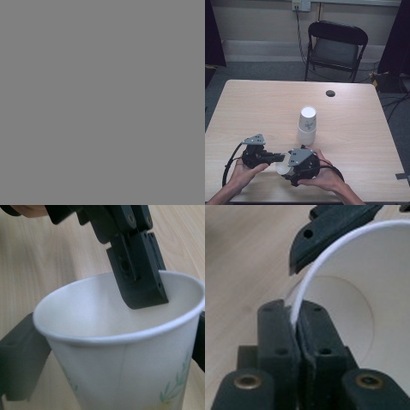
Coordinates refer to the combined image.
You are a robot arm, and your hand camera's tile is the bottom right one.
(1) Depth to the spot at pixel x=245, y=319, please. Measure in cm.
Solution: 20.1
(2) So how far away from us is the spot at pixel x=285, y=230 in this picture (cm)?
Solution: 27.8
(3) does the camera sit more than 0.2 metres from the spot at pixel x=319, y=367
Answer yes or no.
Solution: no
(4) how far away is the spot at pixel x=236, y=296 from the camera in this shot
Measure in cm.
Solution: 20.8
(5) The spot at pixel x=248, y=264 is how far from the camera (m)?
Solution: 0.232
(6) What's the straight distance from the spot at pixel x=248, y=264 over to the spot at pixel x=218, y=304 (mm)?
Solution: 46
